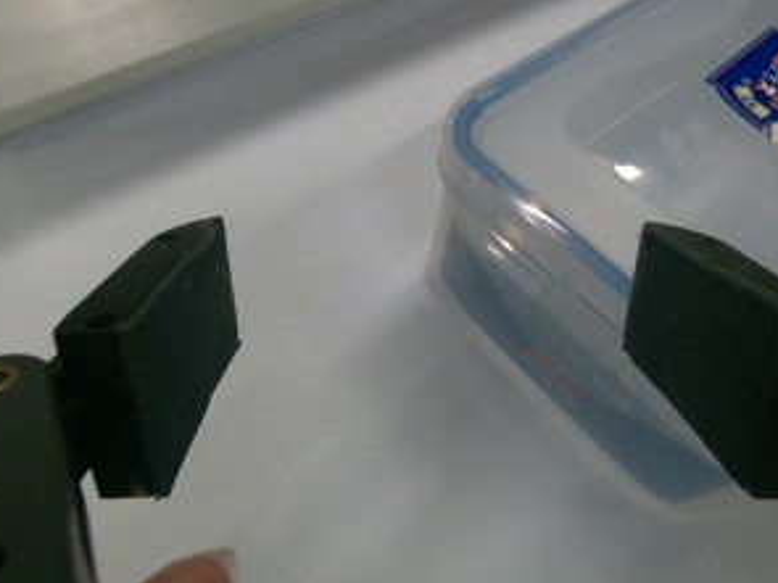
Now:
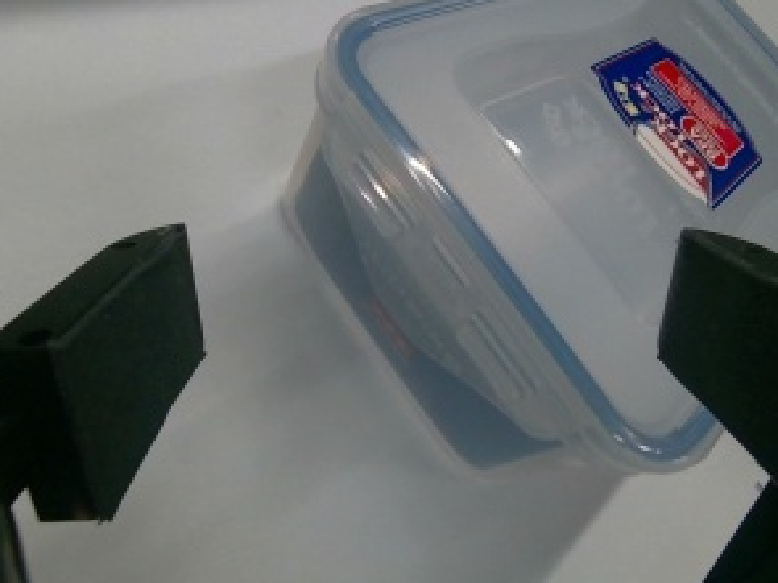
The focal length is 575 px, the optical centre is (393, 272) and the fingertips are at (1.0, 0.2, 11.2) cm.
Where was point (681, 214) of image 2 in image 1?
out of view
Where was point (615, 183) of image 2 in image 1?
[757, 192]
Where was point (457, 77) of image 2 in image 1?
[567, 128]
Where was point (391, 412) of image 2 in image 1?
[570, 457]
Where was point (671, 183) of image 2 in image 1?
out of view
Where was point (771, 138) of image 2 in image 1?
out of view
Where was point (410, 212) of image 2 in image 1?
[549, 268]
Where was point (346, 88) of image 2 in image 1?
[468, 168]
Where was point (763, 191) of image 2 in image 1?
out of view
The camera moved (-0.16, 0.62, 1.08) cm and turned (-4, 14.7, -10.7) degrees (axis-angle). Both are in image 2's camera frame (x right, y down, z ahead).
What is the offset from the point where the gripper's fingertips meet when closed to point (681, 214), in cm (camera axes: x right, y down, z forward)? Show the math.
Same point in image 1: out of view, so can't triangulate
Depth ≈ 15.1 cm
Right of the camera = (x - centre x) * depth / focal length = (681 - 393) * 15.1 / 575 = 7.6 cm
Down from the camera = (y - centre y) * depth / focal length = (214 - 272) * 15.1 / 575 = -1.5 cm
From the fingertips = (right, down, depth) - fingertips = (7.6, -1.5, 15.1) - (1.0, 0.2, 11.2) = (6.6, -1.7, 3.9) cm
Is that point where the fingertips would close? no
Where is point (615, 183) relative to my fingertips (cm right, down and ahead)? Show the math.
Same point in image 1: (757, 192)
Lens distortion: small, but there's too little parallax to triangulate reliably
Depth ≈ 14.5 cm
Right of the camera = (x - centre x) * depth / focal length = (615 - 393) * 14.5 / 575 = 5.6 cm
Down from the camera = (y - centre y) * depth / focal length = (183 - 272) * 14.5 / 575 = -2.2 cm
From the fingertips = (right, down, depth) - fingertips = (5.6, -2.2, 14.5) - (1.0, 0.2, 11.2) = (4.6, -2.4, 3.3) cm
Is that point where the fingertips would close? no
